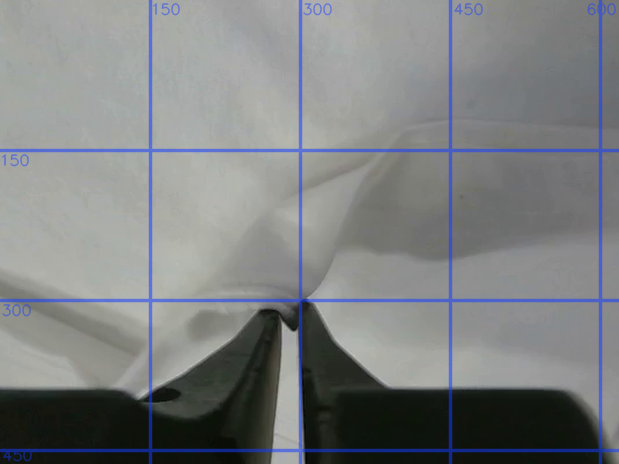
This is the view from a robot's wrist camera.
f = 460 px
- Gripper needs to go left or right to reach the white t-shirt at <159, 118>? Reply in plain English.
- Should be left.
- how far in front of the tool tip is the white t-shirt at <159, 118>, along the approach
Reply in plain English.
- I'd say 2.3 inches.
